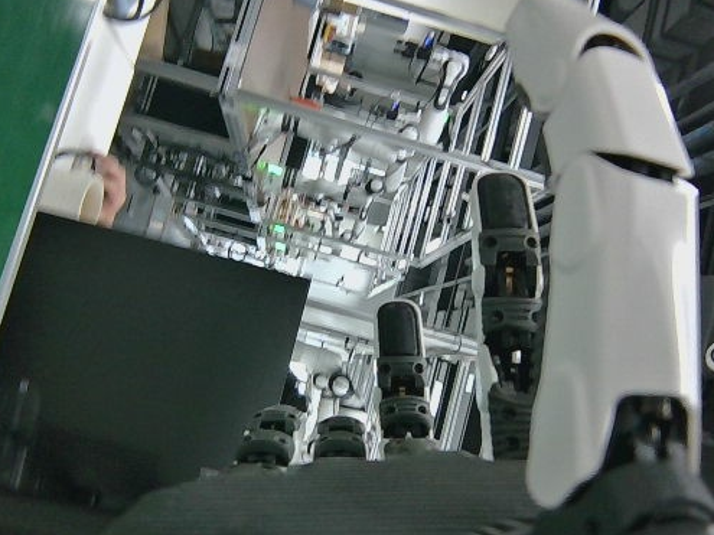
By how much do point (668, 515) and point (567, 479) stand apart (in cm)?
1.3

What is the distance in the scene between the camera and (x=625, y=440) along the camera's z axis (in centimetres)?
7.8

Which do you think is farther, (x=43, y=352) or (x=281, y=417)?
(x=43, y=352)

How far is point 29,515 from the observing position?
56.7cm

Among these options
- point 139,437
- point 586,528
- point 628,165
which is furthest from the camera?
point 139,437

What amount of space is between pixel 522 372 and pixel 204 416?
0.53 meters

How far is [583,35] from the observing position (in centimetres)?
10.9

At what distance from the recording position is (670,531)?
0.215 ft

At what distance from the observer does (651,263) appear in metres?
0.09

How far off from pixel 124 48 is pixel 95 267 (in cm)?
63.5

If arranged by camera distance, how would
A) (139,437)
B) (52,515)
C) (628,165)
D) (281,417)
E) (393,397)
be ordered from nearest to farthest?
1. (628,165)
2. (281,417)
3. (393,397)
4. (52,515)
5. (139,437)

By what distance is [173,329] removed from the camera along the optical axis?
65.4cm

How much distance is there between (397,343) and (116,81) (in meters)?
1.07

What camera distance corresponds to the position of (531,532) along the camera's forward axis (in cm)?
8.1

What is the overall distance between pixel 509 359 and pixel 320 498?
9.4cm

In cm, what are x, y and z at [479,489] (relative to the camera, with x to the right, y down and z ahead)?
(1.7, 3.1, 9.3)

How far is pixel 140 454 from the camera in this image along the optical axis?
64.8 centimetres

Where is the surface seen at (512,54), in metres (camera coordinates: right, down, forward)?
(0.029, -0.039, 0.125)

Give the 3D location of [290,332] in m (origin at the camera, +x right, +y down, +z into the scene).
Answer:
(-0.066, 0.065, 0.663)

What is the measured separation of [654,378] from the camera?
0.262 feet

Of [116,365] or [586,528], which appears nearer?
[586,528]

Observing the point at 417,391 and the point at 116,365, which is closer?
the point at 417,391
